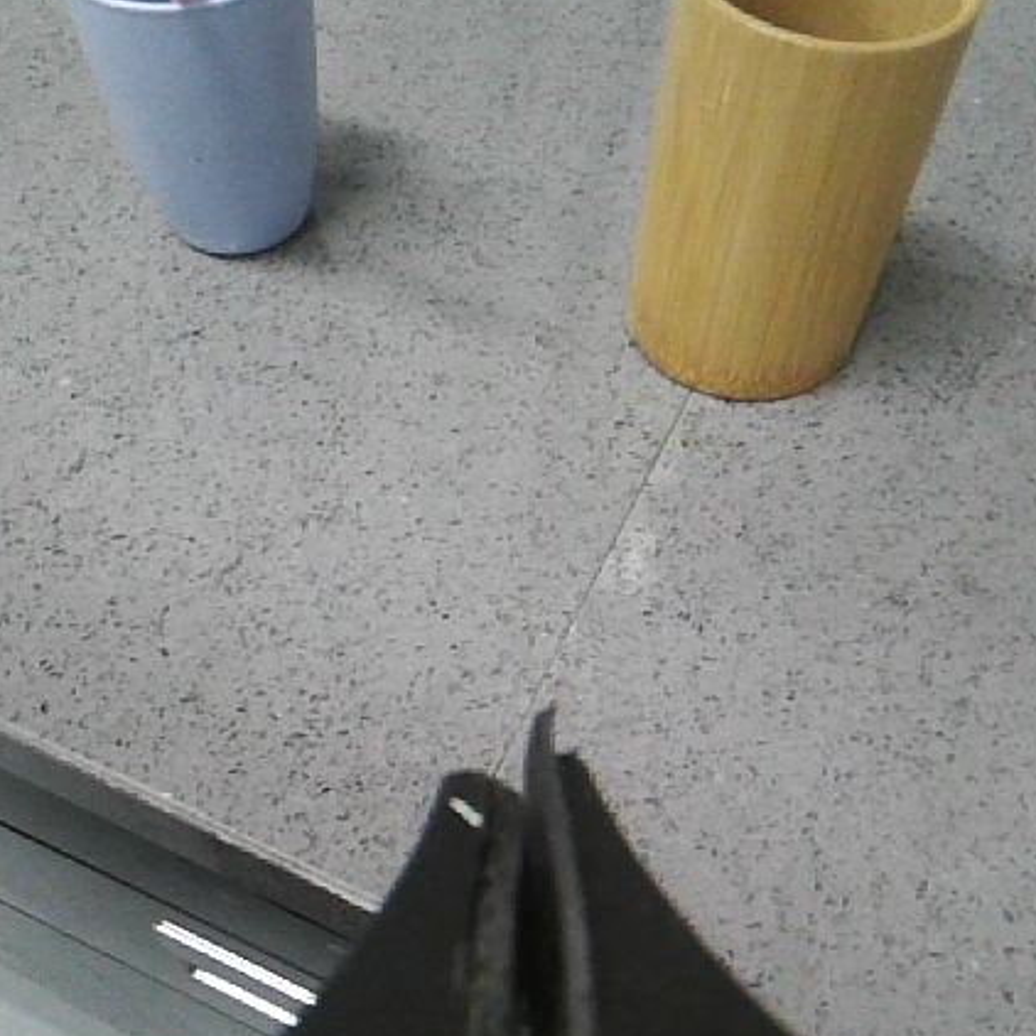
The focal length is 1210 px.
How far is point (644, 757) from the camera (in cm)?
33.1
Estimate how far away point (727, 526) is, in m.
0.377
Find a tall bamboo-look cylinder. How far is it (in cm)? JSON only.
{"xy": [806, 77], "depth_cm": 30.6}
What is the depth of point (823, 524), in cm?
37.8
